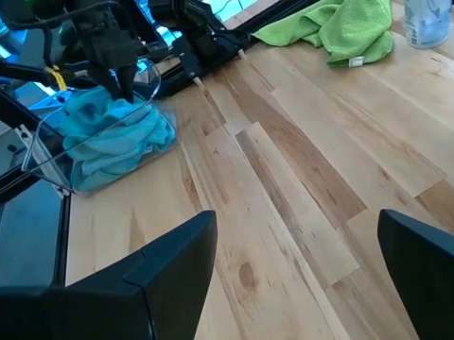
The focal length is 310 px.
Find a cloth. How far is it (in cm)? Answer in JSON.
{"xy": [135, 130], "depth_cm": 48.8}
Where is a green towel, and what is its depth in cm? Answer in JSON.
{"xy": [343, 25], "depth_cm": 51.2}
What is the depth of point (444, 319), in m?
0.072
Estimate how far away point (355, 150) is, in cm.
38.9
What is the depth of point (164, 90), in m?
0.641
